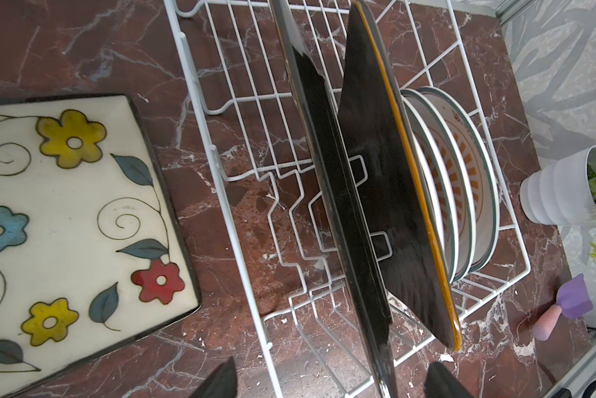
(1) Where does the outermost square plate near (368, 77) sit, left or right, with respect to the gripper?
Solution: right
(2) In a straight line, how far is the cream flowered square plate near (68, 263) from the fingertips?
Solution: 10.4 inches
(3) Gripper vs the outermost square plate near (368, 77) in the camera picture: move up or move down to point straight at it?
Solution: up
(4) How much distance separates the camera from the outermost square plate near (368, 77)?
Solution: 6.7 inches
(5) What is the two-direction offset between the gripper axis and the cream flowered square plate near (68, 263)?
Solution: 8.8 inches to the left; 1.8 inches down
